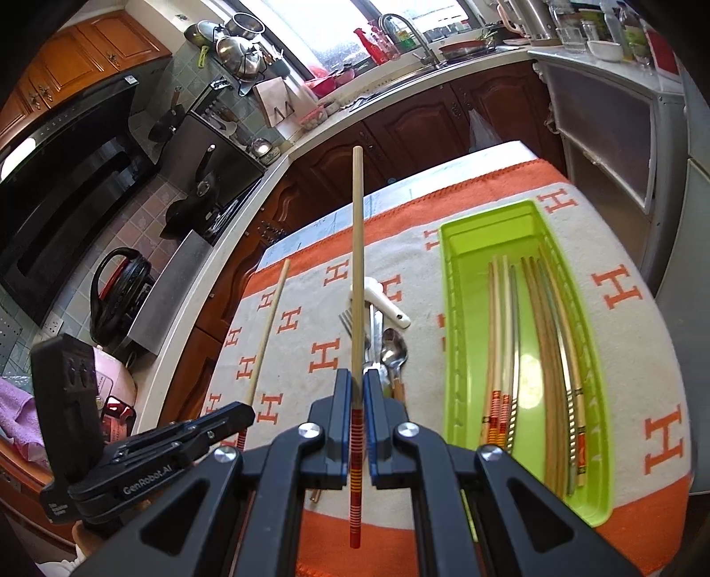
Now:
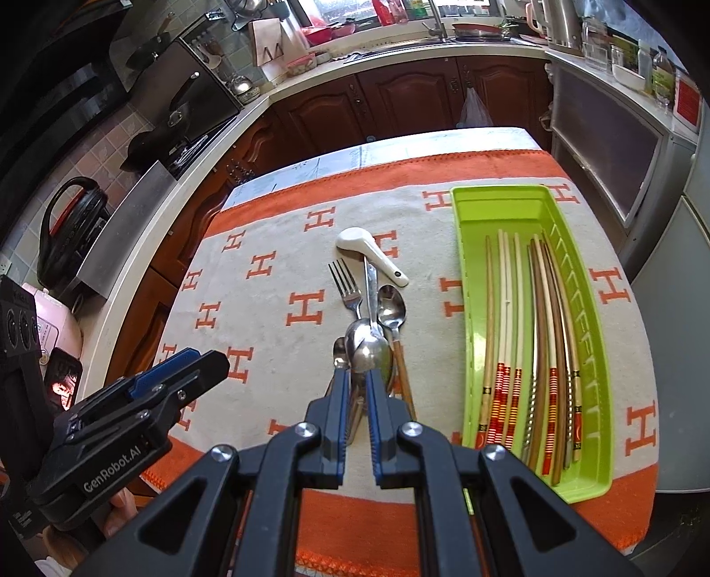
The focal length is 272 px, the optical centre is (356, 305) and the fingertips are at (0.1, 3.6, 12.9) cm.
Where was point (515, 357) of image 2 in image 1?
[512, 382]
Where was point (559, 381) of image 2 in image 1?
[558, 402]
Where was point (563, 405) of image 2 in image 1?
[563, 427]
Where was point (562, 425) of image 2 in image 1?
[563, 449]
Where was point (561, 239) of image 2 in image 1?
[553, 251]
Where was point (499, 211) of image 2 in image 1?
[496, 235]
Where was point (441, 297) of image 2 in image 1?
[439, 333]
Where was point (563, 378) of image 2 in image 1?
[562, 399]
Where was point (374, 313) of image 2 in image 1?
[378, 356]
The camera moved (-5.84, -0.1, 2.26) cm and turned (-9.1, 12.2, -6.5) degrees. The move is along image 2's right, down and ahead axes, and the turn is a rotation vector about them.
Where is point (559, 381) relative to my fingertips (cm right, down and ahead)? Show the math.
In image 1: (558, 402)
Lens distortion: too large to triangulate
Depth ~ 17.3 cm
Right of the camera ~ 17.0 cm
Down from the camera ~ 6.3 cm
Offset = (right, down, depth) - fingertips = (17.0, 6.3, 17.3) - (0.1, 3.6, 12.9) = (16.9, 2.7, 4.4) cm
Between the fingers? no
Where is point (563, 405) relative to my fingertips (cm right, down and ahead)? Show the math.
In image 1: (563, 427)
Lens distortion: too large to triangulate
Depth ~ 16.3 cm
Right of the camera ~ 16.9 cm
Down from the camera ~ 8.1 cm
Offset = (right, down, depth) - fingertips = (16.9, 8.1, 16.3) - (0.1, 3.6, 12.9) = (16.8, 4.5, 3.4) cm
Between the fingers? no
